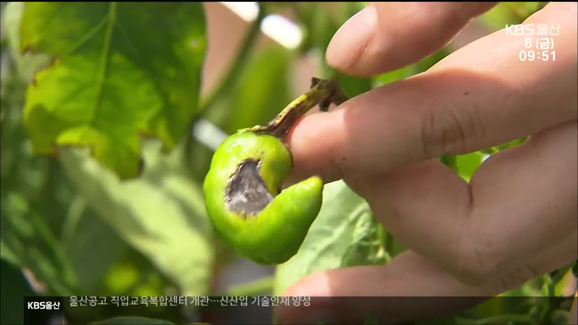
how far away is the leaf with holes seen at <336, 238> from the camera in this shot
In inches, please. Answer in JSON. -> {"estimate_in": 8}
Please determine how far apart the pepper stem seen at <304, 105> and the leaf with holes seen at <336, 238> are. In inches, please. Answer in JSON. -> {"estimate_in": 2}
